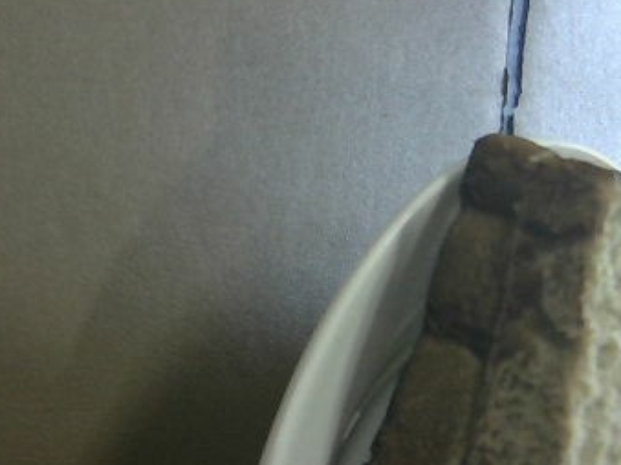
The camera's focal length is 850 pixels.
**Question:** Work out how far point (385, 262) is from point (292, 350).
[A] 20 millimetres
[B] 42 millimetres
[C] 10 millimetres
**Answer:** B

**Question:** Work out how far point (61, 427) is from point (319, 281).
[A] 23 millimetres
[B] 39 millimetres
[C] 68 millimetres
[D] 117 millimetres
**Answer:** C

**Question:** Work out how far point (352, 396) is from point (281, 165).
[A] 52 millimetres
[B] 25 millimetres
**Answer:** A

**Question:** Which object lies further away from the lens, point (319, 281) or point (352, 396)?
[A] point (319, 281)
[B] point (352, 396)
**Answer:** A

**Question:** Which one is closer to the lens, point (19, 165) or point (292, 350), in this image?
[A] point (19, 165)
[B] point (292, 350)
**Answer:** A

